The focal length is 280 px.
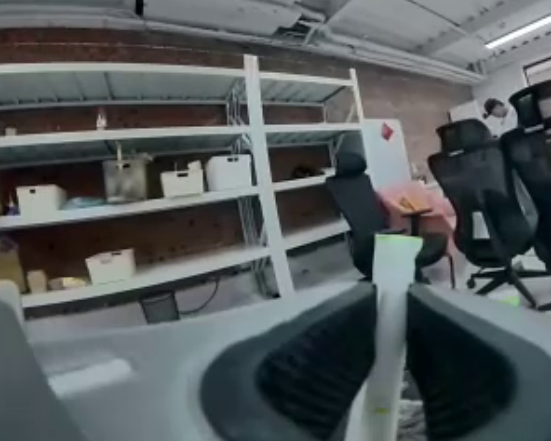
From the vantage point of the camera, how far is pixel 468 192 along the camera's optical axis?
1.259m

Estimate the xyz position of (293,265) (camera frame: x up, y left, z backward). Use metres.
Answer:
(-0.425, -0.158, -2.812)

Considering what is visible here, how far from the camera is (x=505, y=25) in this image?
243.2 cm

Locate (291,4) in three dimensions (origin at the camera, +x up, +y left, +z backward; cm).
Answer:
(191.2, 0.5, -214.1)

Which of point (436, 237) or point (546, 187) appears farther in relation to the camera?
point (436, 237)

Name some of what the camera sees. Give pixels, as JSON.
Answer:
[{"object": "straw", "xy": [371, 386]}]

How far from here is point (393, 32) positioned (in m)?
2.963

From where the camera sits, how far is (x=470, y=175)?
47.22 inches

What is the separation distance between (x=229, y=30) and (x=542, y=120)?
107.49 inches

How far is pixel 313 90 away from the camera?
2.428 meters

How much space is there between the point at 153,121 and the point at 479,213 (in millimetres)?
2504

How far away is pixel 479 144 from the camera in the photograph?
1.076 m

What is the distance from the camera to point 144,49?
2.300 m

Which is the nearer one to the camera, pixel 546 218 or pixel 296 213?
pixel 546 218

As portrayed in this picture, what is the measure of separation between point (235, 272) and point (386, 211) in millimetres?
1407

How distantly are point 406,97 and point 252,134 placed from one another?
2.681m

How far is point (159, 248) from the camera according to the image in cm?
244.9

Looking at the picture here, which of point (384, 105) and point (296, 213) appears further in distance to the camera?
point (384, 105)
